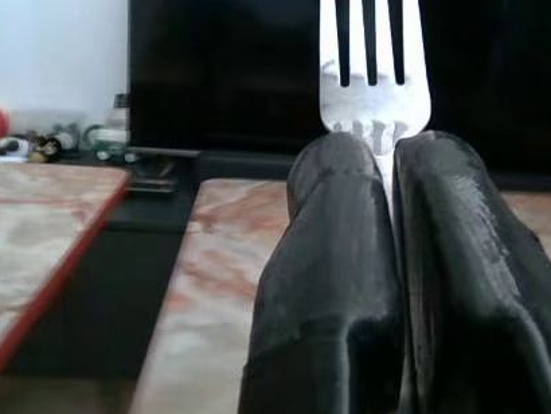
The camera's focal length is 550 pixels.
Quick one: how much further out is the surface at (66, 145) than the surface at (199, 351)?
0.898 meters.
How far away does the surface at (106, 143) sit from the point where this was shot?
1.267 meters.
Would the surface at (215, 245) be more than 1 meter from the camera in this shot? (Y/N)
N.
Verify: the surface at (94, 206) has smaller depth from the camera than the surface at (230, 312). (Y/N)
N.
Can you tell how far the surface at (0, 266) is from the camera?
0.482 meters.
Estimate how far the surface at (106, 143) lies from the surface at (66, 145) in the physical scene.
0.101 meters.
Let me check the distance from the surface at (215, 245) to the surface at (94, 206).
0.168 meters.
